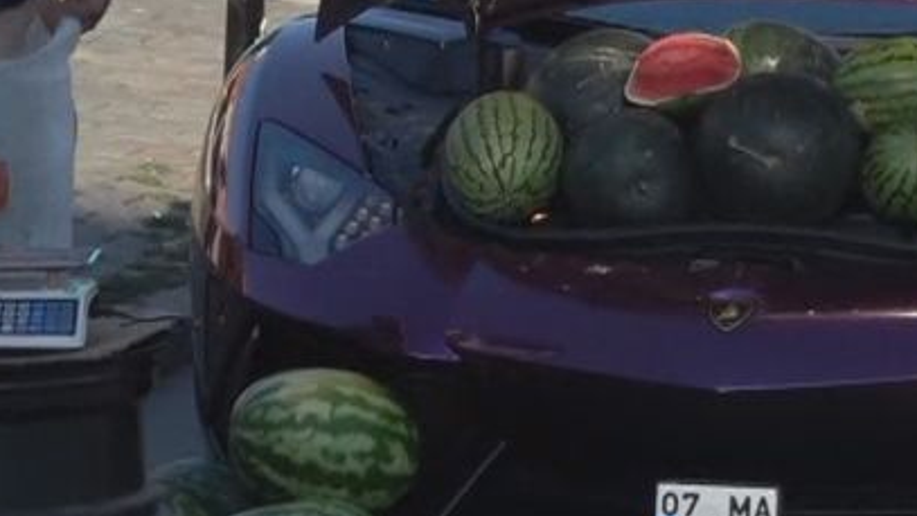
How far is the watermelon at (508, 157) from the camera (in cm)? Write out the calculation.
Endpoints: (501, 89), (501, 226)
Real size ≈ 23.0 cm
Apparent size = 226 − 89 = 137 px
Focal length ≈ 3890 px
Distance from the camera = focal length × real size / apparent size = 3890 × 23.0 / 137 = 653.1 cm
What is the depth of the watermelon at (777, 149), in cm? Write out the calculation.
Endpoints: (692, 148), (864, 148)
Real size ≈ 28.9 cm
Apparent size = 864 − 692 = 172 px
Distance from the camera = focal length × real size / apparent size = 3890 × 28.9 / 172 = 653.6 cm
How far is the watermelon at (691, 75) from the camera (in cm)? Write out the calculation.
Endpoints: (623, 87), (741, 56)
Real size ≈ 21.5 cm
Apparent size = √((741 − 623)² + (87 − 56)²) = 122 px
Distance from the camera = focal length × real size / apparent size = 3890 × 21.5 / 122 = 685.5 cm
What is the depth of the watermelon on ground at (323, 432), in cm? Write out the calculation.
Endpoints: (226, 440), (420, 440)
Real size ≈ 30.9 cm
Apparent size = 420 − 226 = 194 px
Distance from the camera = focal length × real size / apparent size = 3890 × 30.9 / 194 = 619.6 cm
